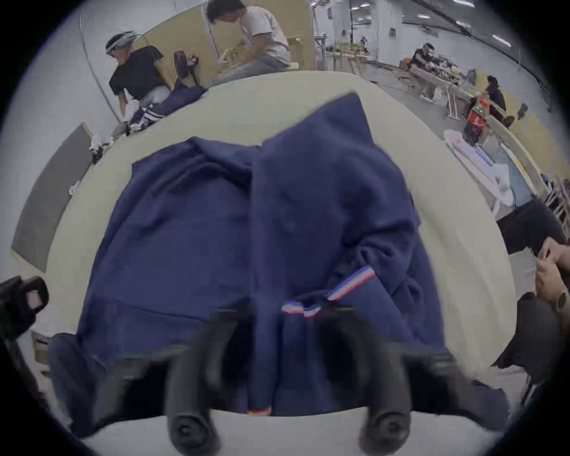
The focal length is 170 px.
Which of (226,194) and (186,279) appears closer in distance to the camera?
(186,279)

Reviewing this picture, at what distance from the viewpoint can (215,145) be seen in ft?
0.70

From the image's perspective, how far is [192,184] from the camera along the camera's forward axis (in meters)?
0.20

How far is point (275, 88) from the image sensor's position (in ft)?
1.39

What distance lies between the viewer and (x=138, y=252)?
0.552 feet

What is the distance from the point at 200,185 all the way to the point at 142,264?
0.13 m

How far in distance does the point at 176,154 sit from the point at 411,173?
370 mm

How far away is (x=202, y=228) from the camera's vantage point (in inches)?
6.75

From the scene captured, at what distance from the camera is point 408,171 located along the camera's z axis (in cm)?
18.9

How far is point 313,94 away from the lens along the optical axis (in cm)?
35.9

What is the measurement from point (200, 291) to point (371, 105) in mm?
497

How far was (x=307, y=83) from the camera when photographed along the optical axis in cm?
43.7

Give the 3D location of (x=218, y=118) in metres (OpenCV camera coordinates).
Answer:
(-0.164, -0.271, 0.340)

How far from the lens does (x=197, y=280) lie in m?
0.15

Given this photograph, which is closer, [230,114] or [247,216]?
[247,216]

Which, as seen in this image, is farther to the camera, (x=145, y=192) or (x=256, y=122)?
(x=256, y=122)

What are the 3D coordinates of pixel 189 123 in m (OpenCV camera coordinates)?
(-0.268, -0.295, 0.367)

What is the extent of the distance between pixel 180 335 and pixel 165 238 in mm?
113

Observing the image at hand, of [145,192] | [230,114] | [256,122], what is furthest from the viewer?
[230,114]

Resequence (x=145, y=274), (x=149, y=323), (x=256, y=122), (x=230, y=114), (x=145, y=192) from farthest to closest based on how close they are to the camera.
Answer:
(x=230, y=114), (x=256, y=122), (x=145, y=192), (x=145, y=274), (x=149, y=323)

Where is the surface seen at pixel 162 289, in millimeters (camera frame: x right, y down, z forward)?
(-134, 67, 145)

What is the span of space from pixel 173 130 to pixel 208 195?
0.39 metres

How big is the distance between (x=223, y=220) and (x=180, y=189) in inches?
3.68
